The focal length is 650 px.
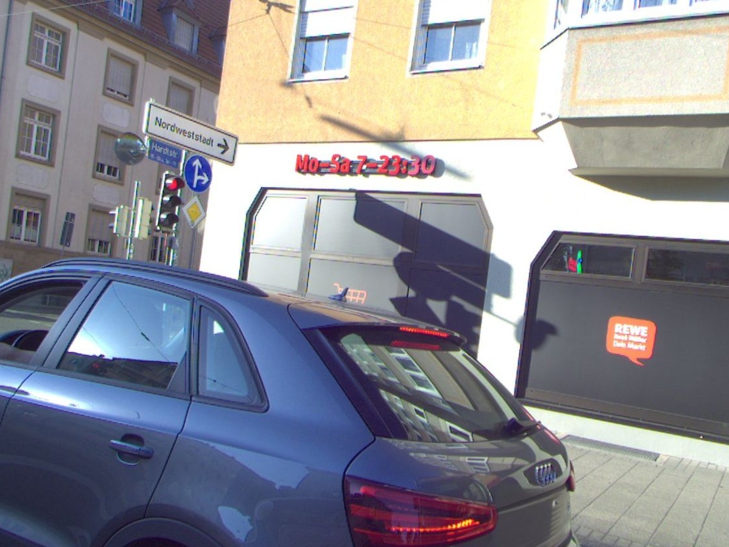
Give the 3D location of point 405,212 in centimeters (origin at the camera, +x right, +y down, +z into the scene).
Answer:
(68, -96, 1069)

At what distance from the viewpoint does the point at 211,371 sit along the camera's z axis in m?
3.52

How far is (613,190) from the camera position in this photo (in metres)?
8.93

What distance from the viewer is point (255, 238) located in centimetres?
1241

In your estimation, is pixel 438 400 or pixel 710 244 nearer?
pixel 438 400

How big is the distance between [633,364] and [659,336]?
50 cm

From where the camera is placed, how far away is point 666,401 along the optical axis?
8.36 m

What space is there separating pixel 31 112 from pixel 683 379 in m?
26.7

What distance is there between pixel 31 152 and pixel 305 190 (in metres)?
20.0

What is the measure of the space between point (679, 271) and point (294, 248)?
20.9 feet

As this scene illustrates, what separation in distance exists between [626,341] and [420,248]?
3.47 meters

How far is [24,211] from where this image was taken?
26985mm

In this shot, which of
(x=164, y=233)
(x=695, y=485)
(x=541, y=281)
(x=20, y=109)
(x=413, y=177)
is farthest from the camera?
(x=164, y=233)

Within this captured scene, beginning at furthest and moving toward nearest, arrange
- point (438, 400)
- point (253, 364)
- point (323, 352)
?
point (253, 364) → point (438, 400) → point (323, 352)

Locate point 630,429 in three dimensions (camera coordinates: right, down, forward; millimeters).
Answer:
(3567, 2014, 8472)

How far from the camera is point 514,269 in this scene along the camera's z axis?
957cm

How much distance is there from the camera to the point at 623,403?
8.62 meters

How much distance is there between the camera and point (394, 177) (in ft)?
35.5

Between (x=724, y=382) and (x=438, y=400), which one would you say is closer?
(x=438, y=400)

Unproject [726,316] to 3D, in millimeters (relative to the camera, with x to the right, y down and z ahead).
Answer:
(4647, 530, 8127)

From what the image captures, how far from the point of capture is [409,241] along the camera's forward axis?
1061cm

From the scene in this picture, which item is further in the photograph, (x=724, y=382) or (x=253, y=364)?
(x=724, y=382)

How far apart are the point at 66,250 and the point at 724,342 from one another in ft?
87.1
